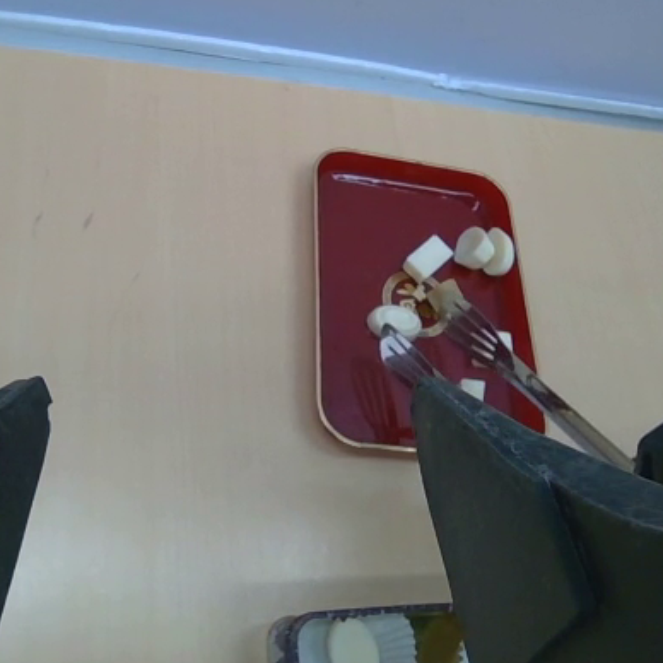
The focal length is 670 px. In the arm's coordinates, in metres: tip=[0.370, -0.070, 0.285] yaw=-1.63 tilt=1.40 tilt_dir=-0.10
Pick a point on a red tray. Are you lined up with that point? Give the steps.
Red tray: pixel (378, 205)
Where the gripper would land if lowered straight down: (144, 570)
Error right in the image ≈ 0.164 m
Error up in the image ≈ 0.275 m
Image right, in the arm's axes = (cos(yaw), sin(yaw)) = (cos(-1.63), sin(-1.63)) = (-0.059, -0.998)
Image up, in the arm's axes = (-sin(yaw), cos(yaw)) = (0.998, -0.059)
Move = error right × image right + error up × image up = 0.164 × (-0.059, -0.998) + 0.275 × (0.998, -0.059) = (0.265, -0.180) m
New position = tip + move = (0.370, -0.070) + (0.265, -0.180) = (0.635, -0.250) m
Length of the move = √(0.265² + (-0.180)²) = 0.320 m
Lined up (within 0.02 m)? 0.320 ≥ 0.02, so no
